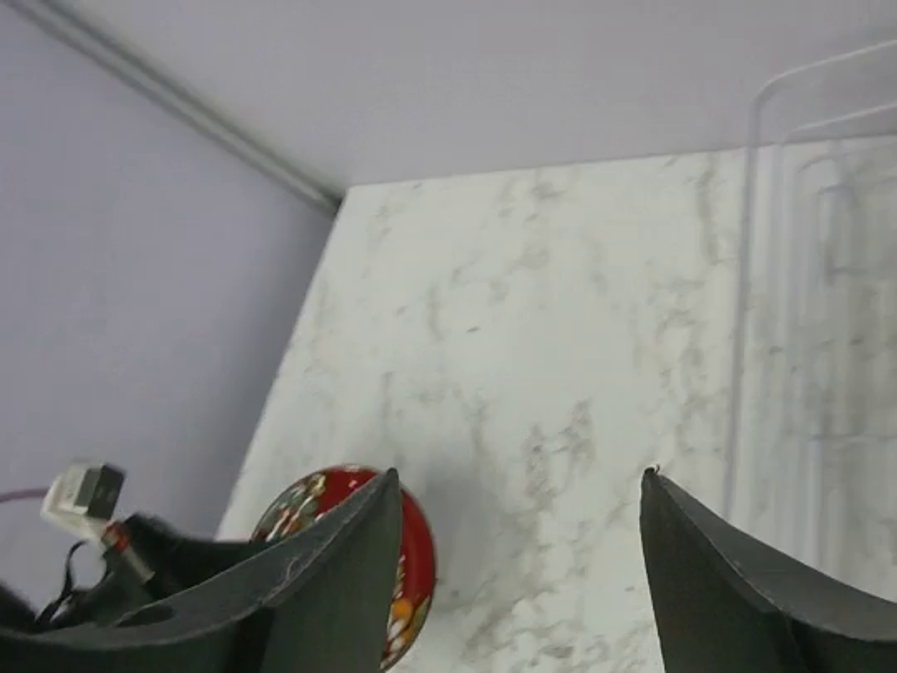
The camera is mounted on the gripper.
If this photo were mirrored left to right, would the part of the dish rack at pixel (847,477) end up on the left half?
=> yes
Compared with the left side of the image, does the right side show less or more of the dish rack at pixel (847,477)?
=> more
